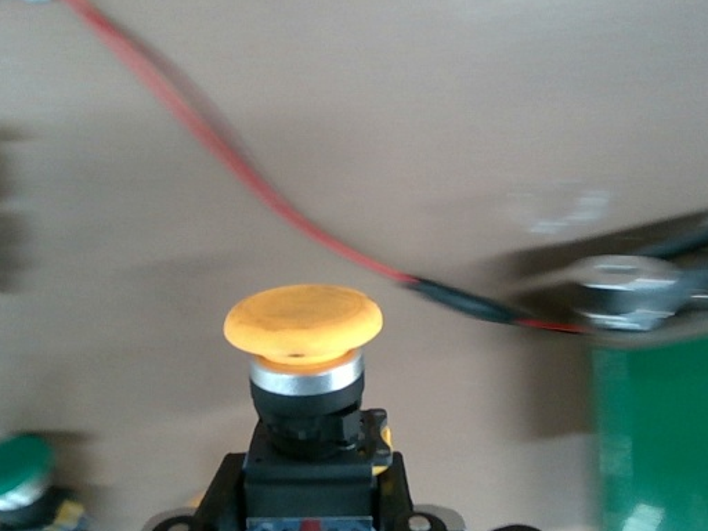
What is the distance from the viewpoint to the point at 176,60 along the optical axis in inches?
8.52

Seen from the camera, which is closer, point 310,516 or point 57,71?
point 310,516

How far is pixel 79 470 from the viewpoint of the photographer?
28.6cm

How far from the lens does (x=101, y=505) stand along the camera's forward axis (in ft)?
0.969

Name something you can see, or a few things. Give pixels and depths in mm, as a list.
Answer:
- yellow-orange button (302, 324): 129 mm

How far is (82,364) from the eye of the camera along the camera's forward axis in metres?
0.263

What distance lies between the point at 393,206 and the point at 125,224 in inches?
4.76

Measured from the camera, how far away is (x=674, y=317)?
0.202 metres

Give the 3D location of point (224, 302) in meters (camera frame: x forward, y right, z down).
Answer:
(0.256, -0.062, 0.018)

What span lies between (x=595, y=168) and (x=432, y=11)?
10.1 centimetres

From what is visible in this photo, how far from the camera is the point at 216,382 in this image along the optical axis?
0.271m

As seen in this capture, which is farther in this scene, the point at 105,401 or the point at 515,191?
the point at 105,401

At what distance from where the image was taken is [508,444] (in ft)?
0.979

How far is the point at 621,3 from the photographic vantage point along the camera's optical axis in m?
0.221

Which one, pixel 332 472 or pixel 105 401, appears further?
pixel 105 401

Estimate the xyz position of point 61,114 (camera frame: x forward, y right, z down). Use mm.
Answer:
(221, -121, -63)

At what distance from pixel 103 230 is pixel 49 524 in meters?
0.157

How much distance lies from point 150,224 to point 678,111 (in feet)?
0.787
